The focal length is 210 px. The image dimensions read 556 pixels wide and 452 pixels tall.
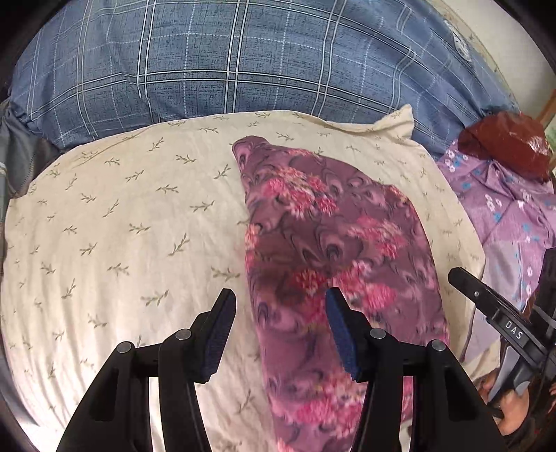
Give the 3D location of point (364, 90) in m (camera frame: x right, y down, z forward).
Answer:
(0.174, -0.294, 0.341)

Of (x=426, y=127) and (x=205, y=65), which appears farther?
(x=426, y=127)

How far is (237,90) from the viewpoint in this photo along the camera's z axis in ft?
1.015

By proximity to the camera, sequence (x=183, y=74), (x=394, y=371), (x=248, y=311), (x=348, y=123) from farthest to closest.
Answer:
(x=348, y=123) > (x=183, y=74) > (x=248, y=311) > (x=394, y=371)

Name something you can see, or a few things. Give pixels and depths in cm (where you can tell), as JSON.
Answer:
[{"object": "dark red plastic bag", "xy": [507, 146]}, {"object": "blue checked quilt", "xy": [244, 58], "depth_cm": 27.4}, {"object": "lilac flowered garment", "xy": [504, 209]}]

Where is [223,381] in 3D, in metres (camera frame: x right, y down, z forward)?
(-0.049, 0.133, 0.154)

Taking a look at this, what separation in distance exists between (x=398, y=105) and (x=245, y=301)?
0.493 metres

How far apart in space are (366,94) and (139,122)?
0.447 m

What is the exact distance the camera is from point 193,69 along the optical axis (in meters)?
0.264

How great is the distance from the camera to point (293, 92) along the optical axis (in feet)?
1.089

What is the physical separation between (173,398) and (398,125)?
53.8 cm

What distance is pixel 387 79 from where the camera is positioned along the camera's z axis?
320 mm

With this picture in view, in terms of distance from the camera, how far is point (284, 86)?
0.322 meters

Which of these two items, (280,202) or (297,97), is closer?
(280,202)

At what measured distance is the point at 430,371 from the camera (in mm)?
51

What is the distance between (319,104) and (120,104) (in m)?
0.379

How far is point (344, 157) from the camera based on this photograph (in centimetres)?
33.2

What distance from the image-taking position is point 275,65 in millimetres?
295
